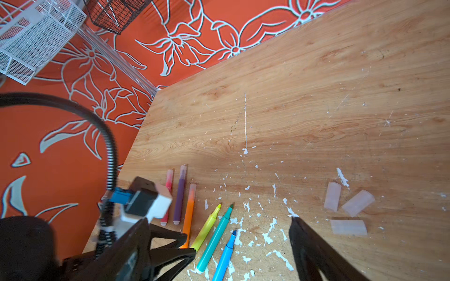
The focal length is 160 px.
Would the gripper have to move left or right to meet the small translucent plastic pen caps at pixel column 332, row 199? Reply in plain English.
Compared with the jaws, the small translucent plastic pen caps at pixel column 332, row 199 is off to the right.

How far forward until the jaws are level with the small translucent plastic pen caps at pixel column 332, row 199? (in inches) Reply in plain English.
The along-axis distance from the fingertips to the small translucent plastic pen caps at pixel column 332, row 199 works out to 4.2 in.

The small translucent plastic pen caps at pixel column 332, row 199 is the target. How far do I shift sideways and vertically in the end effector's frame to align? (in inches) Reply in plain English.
To center the small translucent plastic pen caps at pixel column 332, row 199 on the tool axis, the gripper moves 6.4 in to the right and 3.5 in down.

